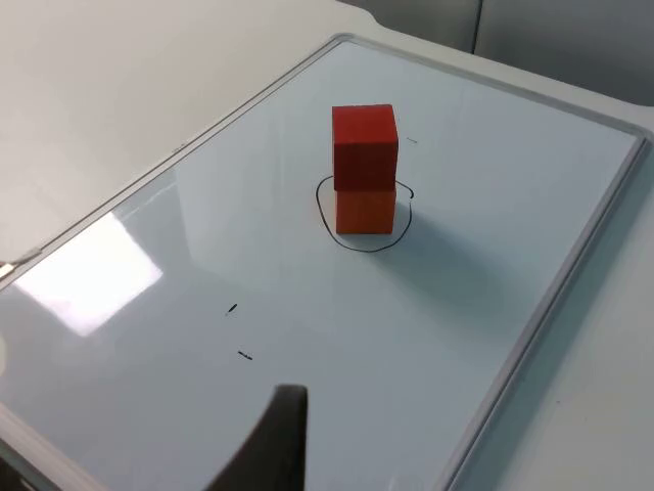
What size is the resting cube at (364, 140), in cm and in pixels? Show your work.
True size ≈ 6.7 cm
Endpoints: (364, 106), (366, 190)
Size in the image = √((366 - 364)² + (190 - 106)²) = 84 px
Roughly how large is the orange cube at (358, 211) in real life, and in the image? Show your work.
True size ≈ 4.8 cm
Endpoints: (336, 211), (393, 211)
Size in the image = 393 - 336 = 57 px
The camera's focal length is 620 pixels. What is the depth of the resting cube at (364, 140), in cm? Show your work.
Depth = focal length · true size / size in the image = 620 · 6.7 / 84 = 49.5 cm
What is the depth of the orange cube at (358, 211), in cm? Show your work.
Depth = focal length · true size / size in the image = 620 · 4.8 / 57 = 52.2 cm
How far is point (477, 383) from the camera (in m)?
0.445
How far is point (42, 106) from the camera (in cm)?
69.8
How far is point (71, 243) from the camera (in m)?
0.545
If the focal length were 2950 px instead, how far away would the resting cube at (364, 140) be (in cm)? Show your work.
Depth = focal length · true size / size in the image = 2950 · 6.7 / 84 = 235.3 cm
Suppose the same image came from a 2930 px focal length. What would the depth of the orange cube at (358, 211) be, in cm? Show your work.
Depth = focal length · true size / size in the image = 2930 · 4.8 / 57 = 246.7 cm
